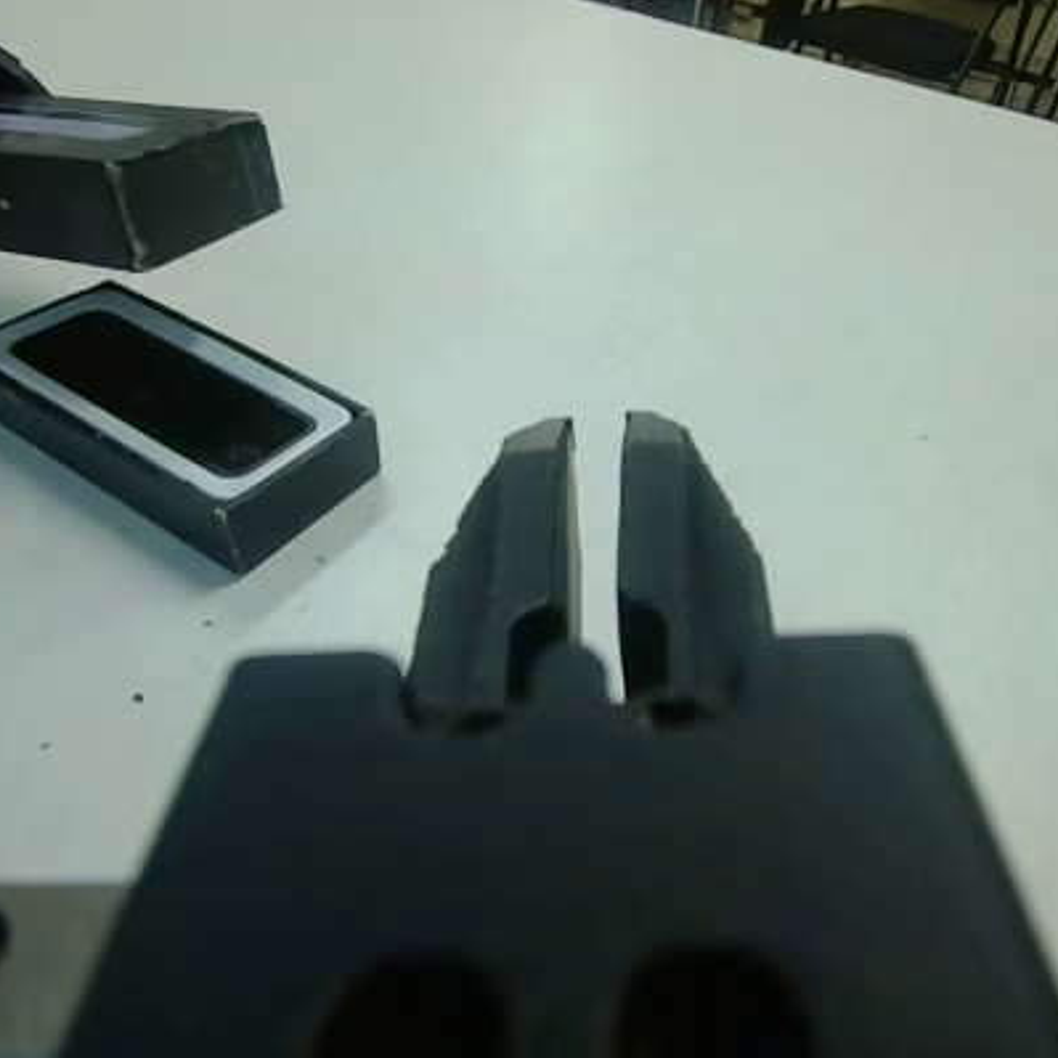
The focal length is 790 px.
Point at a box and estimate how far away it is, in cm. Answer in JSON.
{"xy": [210, 436], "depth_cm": 19.0}
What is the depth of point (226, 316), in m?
0.267
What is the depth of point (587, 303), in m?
0.295
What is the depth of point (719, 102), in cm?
48.7
